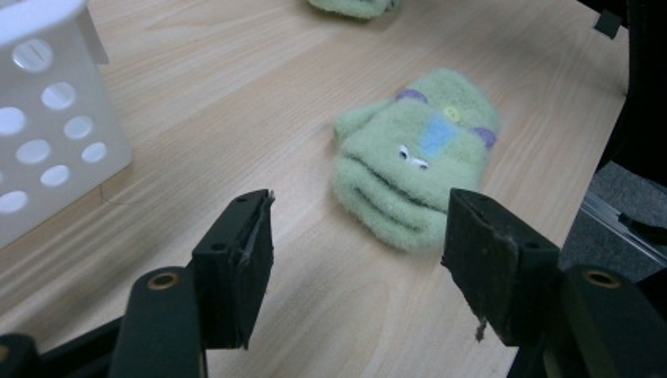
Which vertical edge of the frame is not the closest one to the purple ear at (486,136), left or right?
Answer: left
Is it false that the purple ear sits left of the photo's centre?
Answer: yes
